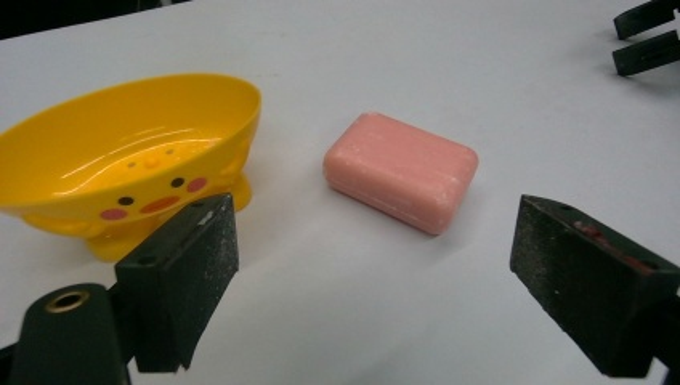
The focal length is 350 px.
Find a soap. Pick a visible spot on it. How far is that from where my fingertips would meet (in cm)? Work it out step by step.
Where the fingertips would meet: pixel (371, 212), depth: about 11.2 cm
Soap: pixel (403, 169), depth: about 18.3 cm
Ahead = object depth - fingertip depth = 18.3 - 11.2 = 7.1 cm
Right of the fingertips: about 2.4 cm
Down from the fingertips: about -1.9 cm
Distance = sqrt(ahead^2 + right^2 + down^2) = sqrt(7.1^2 + 2.4^2 + (-1.9)^2) = 7.7 cm
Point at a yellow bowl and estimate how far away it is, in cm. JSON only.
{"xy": [138, 148], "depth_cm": 19.3}
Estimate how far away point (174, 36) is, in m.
0.325
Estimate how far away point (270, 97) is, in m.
0.267
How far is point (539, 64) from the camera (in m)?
0.304
